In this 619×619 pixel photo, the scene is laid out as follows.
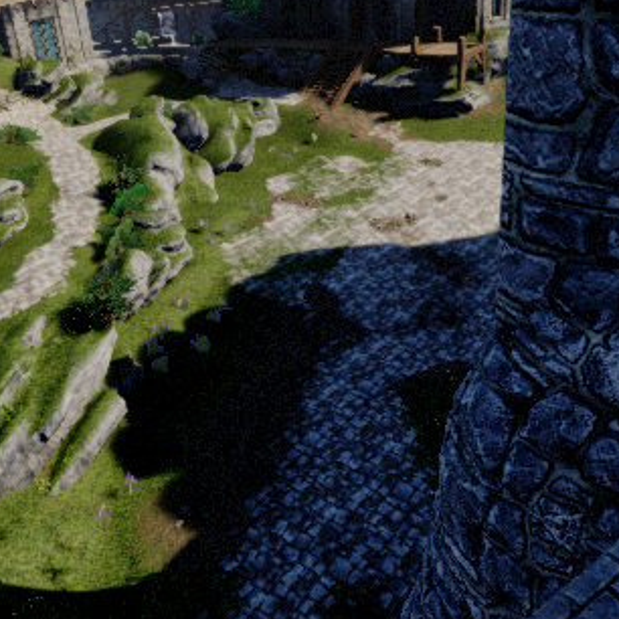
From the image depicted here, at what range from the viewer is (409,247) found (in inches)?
1094

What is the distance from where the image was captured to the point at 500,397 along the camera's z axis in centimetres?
630

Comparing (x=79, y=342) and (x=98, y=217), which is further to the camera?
(x=98, y=217)

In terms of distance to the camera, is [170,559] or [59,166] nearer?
[170,559]

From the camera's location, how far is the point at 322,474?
60.3ft

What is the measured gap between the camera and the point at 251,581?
630 inches

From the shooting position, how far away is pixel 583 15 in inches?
180

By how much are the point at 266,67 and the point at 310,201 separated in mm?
18486

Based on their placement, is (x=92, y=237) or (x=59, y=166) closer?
(x=92, y=237)

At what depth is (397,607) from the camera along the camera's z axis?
1555cm

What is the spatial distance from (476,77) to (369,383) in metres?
28.0

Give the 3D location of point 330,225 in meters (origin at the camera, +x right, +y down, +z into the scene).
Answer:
(0.88, -3.96, 29.68)

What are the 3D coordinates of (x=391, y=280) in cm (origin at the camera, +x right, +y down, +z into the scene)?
(297, -134, 2581)

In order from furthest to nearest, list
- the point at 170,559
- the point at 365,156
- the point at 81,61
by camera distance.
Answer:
the point at 81,61
the point at 365,156
the point at 170,559

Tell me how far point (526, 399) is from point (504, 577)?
5.62ft

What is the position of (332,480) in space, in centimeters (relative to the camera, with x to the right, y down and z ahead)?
(44, 418, 1820)

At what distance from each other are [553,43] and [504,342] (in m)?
2.75

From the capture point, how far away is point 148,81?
46.8 m

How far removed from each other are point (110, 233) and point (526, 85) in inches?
870

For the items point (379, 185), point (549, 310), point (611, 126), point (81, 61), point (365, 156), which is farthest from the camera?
point (81, 61)

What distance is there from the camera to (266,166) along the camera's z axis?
36.2 meters

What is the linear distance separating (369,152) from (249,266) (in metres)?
13.5

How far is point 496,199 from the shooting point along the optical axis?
3120 cm
